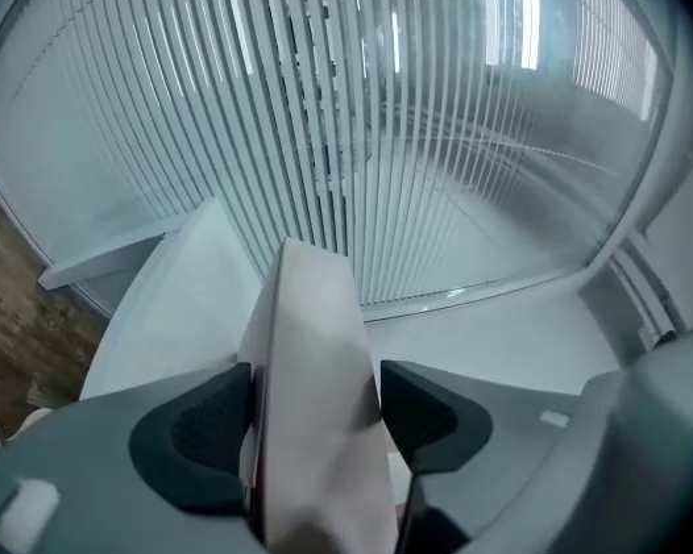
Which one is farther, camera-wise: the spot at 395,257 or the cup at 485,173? No cup in view, so I can't say.
Distance of the box at 314,378 from the lens, in centimetres? about 7.7 cm
Check which of the spot at 489,263 and the spot at 206,319 is farther from the camera. the spot at 489,263
Can you tell if the spot at 186,195 is closer to the camera than the spot at 161,167? no
